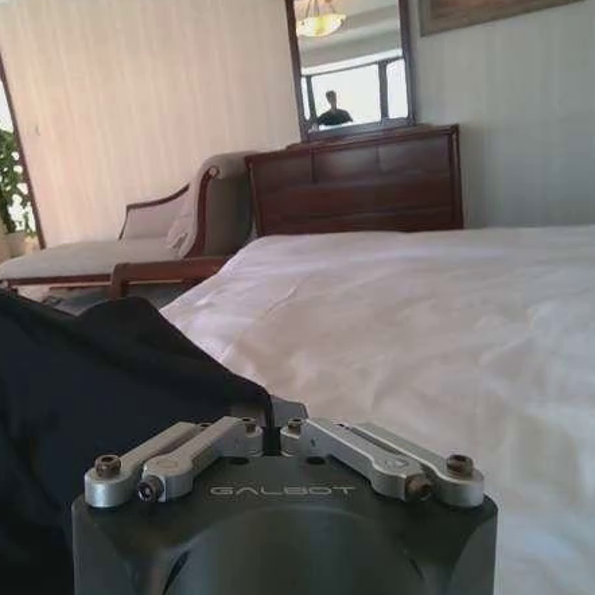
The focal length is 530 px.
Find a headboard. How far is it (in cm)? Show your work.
Pixel: (393, 179)
Endpoints: (252, 187), (459, 176)
Span in pixels = √((459 − 252)² + (187 − 176)²) = 207 px
Real span ≈ 112.0 cm
Distance = focal length × real span ÷ span in pixels = 530 × 112.0 ÷ 207 = 286.8 cm
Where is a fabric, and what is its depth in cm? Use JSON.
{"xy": [81, 259], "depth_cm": 347.8}
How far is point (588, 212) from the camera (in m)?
2.866
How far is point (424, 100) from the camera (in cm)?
302.7
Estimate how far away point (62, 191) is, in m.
4.178
